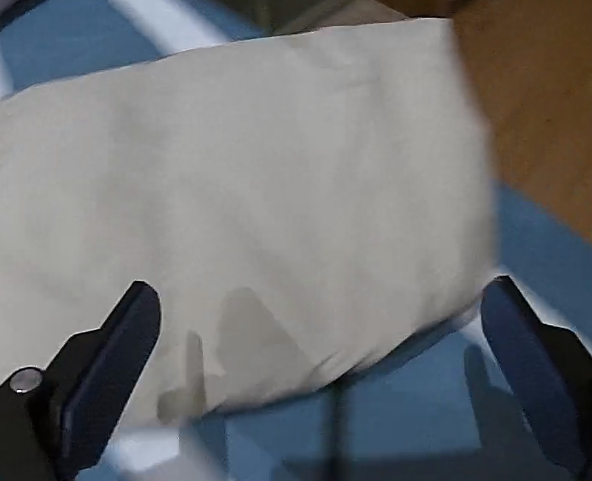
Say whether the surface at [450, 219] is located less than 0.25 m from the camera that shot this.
Yes
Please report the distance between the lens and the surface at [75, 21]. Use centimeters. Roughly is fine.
Approximately 32 cm
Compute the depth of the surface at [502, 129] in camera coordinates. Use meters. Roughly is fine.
Approximately 1.14 m
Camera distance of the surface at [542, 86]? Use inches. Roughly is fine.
Approximately 47 in
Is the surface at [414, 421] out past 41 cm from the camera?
No
